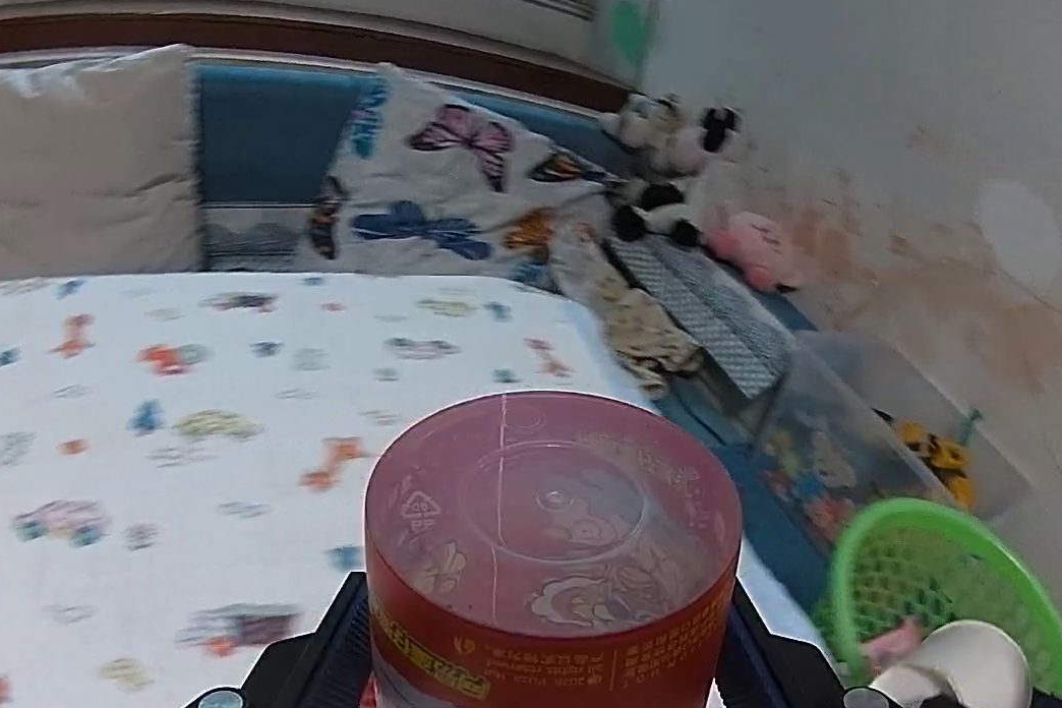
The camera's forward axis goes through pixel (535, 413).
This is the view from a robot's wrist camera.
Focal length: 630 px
Locate the printed lid in 3D relative to the camera. Output x, y, z in inches, where the axes are x right, y down, z forward.
Answer:
(0.0, 0.5, 3.7)
how far is the white paper cup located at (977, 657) from the camera along each axis (x right, y down, z forward)? give three numbers in inches.
Answer:
(8.0, 4.2, 8.7)
